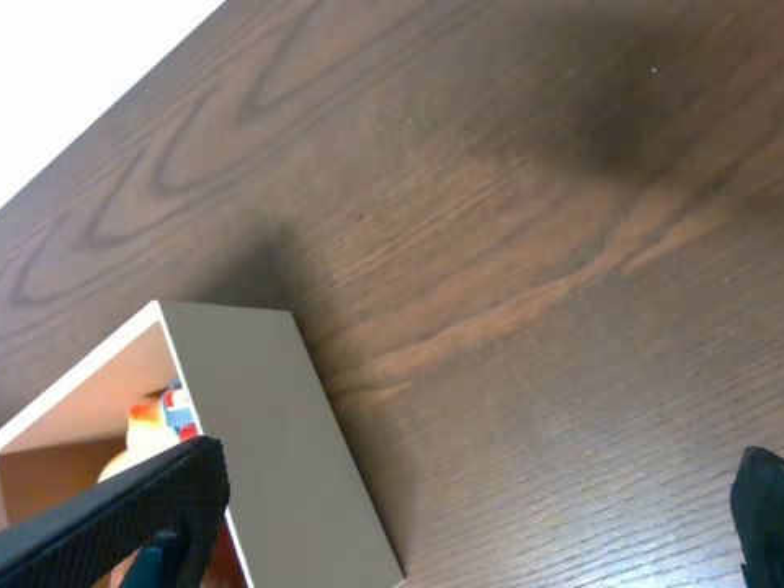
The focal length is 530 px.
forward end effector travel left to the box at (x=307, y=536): 11.6cm.
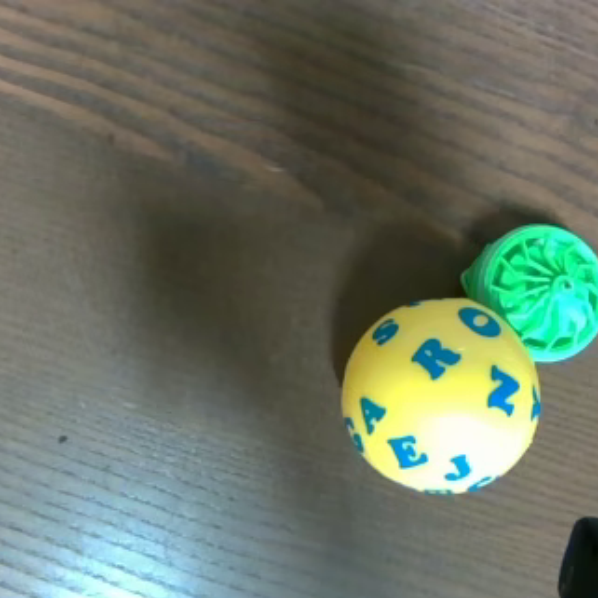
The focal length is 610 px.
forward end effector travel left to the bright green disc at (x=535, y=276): 13.6cm.
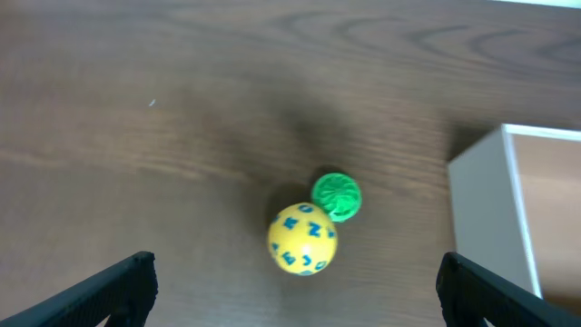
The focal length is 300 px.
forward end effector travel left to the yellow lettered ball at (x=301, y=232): 13.4cm.
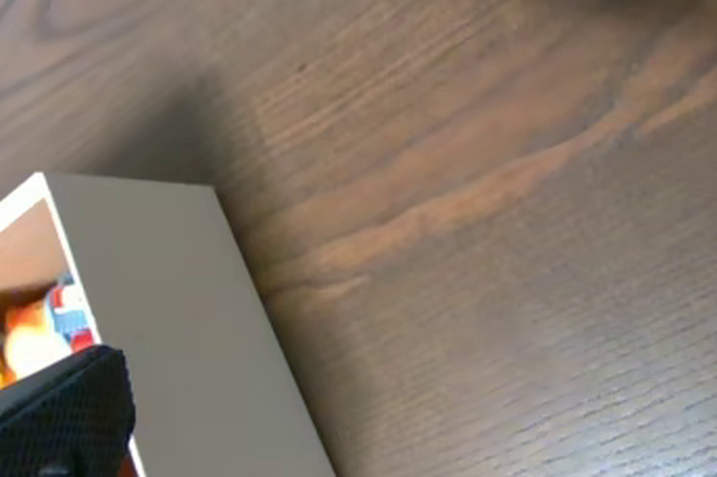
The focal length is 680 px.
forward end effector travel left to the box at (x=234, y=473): 11.6cm.
